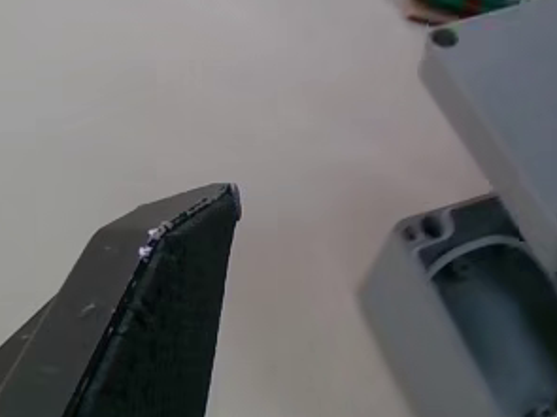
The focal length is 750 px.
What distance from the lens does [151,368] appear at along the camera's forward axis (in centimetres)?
7.4

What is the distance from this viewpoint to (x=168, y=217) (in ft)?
0.286

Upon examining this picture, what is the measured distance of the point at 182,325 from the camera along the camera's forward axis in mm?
83

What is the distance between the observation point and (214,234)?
96 mm

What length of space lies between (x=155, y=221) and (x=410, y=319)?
0.139 m

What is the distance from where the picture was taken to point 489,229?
0.701ft

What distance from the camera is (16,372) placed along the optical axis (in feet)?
0.218

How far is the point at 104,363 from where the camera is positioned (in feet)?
0.215

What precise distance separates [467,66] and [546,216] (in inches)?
1.78

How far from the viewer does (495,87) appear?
0.574 feet

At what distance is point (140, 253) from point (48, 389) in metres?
0.017

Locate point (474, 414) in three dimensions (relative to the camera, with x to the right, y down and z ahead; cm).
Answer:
(5.1, 5.3, 19.0)

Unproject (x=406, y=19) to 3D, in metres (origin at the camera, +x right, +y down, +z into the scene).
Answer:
(0.056, -0.083, 0.317)

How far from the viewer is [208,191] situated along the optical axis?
0.330 ft

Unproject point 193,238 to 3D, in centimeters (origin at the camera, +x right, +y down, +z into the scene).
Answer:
(-0.9, 0.3, 8.9)
